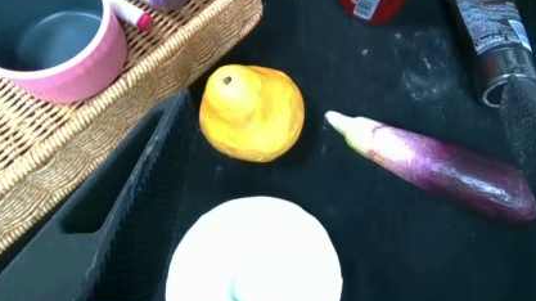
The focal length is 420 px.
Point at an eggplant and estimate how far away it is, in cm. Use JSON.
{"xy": [464, 176], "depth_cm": 29.4}
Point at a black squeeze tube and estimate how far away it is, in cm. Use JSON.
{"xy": [486, 21], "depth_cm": 35.1}
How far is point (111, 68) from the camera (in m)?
0.291
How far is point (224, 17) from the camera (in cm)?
30.0
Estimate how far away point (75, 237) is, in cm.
7.4
